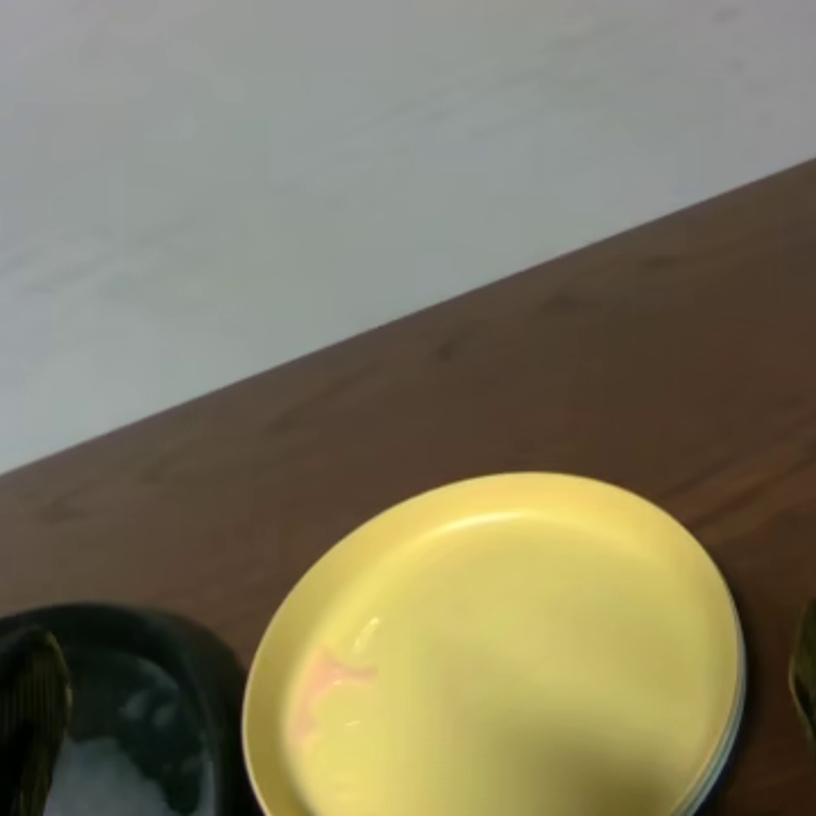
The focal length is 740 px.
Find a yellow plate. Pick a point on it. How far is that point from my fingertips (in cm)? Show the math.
Where the fingertips would meet: pixel (406, 675), depth ≈ 9.5 cm
Yellow plate: pixel (497, 672), depth ≈ 29.0 cm
Ahead = object depth - fingertip depth = 29.0 - 9.5 = 19.5 cm
Right of the fingertips ≈ 3.5 cm
Down from the fingertips ≈ 7.1 cm
Straight-line distance = √(ahead² + right² + down²) = √(19.5² + 3.5² + 7.1²) = 21.0 cm
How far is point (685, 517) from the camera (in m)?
0.34
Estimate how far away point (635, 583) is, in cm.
29.6
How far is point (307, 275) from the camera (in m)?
0.62
